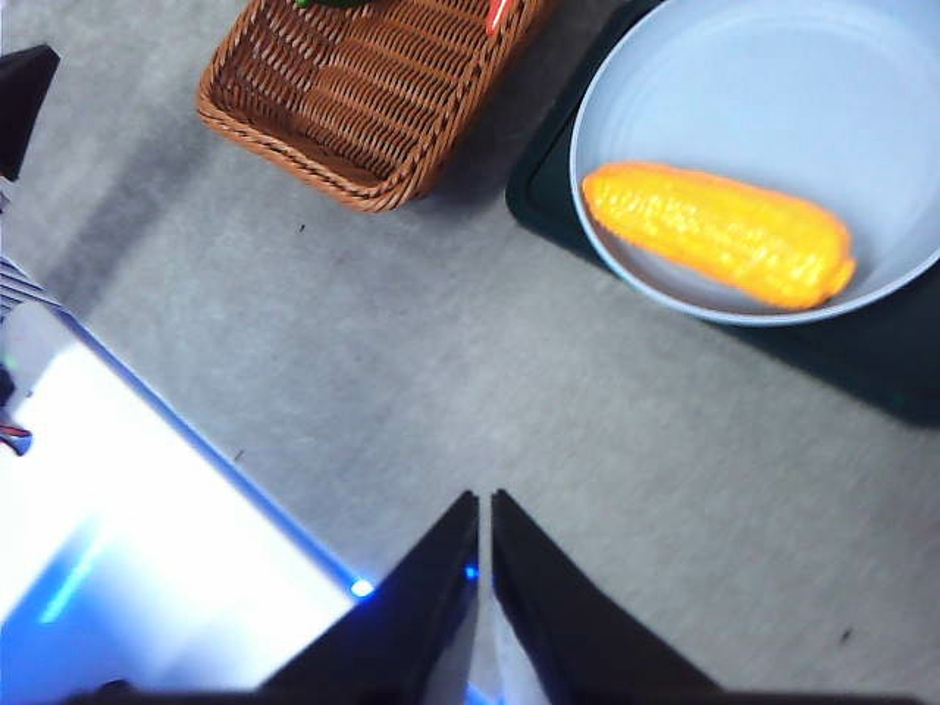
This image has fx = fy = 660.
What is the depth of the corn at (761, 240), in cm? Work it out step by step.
Real span ≈ 13.3 cm
Endpoints: (600, 169), (850, 280)
Span in the image = √((850 − 600)² + (280 − 169)²) = 274 px
Depth = focal length × real span ÷ span in the image = 660 × 13.3 ÷ 274 = 32.0 cm
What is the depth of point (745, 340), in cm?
33.2
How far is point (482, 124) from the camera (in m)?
0.430
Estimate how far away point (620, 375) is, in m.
0.353
